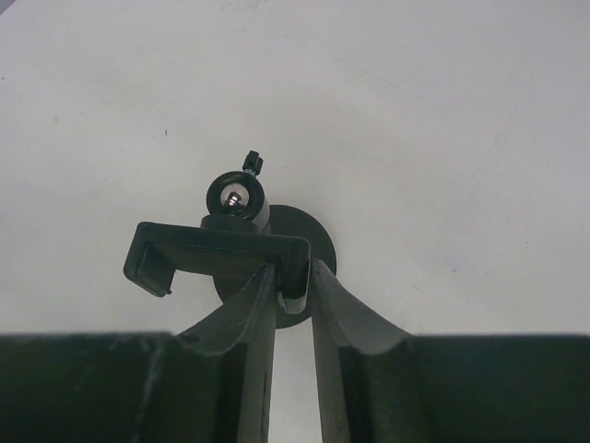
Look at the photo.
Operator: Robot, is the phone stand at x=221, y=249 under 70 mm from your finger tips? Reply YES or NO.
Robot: YES
